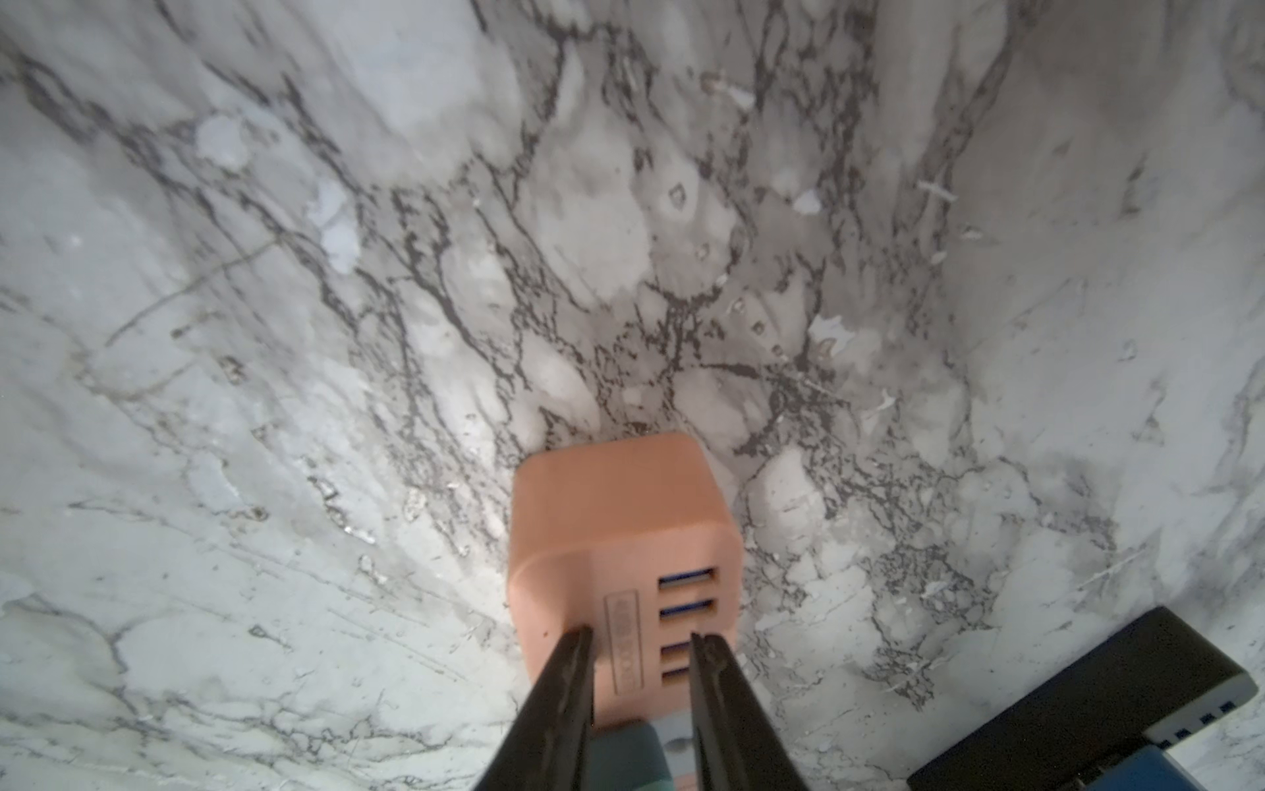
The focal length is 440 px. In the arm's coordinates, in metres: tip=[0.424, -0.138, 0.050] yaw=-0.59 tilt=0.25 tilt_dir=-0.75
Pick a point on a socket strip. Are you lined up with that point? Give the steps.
Socket strip: at (616, 506)
Going straight down, the gripper lands at: (634, 638)
Gap right in the picture: about -0.002 m
Gap up in the picture: about 0.028 m
Picture right, in the arm's axes = (cos(yaw), sin(yaw)) = (cos(-0.59), sin(-0.59)) = (0.831, -0.556)
Picture up, in the arm's axes = (-sin(yaw), cos(yaw)) = (0.556, 0.831)
Move = gap right * picture right + gap up * picture up = -0.002 * (0.831, -0.556) + 0.028 * (0.556, 0.831) = (0.014, 0.024) m
Goal = tip + move = (0.424, -0.138) + (0.014, 0.024) = (0.438, -0.114) m
Length of the move = sqrt(0.014^2 + 0.024^2) = 0.028 m
Lined up (within 0.02 m)? 0.028 >= 0.02, so no
